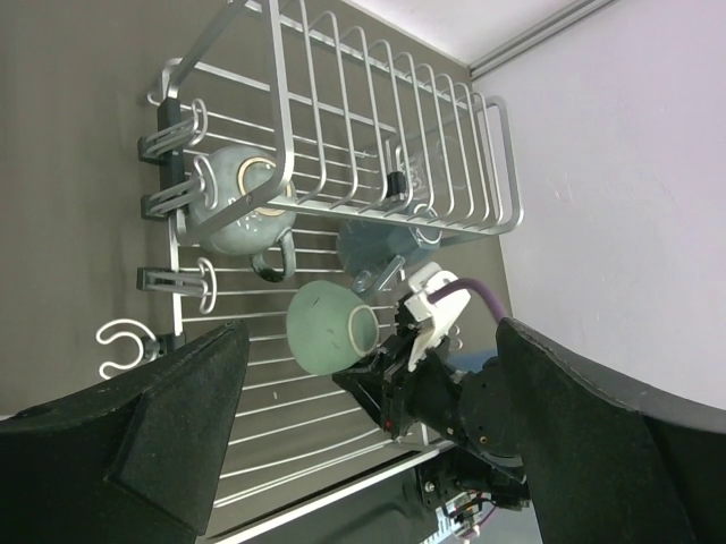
From this vantage point, how far off is pixel (676, 348)? In mm, please.
=> Approximately 739 millimeters.
Distance from pixel (585, 154) to pixel (656, 372)? In mm, please.
=> Approximately 414 millimeters.
From this vantage point, how far off is pixel (163, 503)? In mm, please.
=> Approximately 91 millimeters.
which one is more distant pixel (107, 180) or pixel (585, 154)
=> Pixel (585, 154).
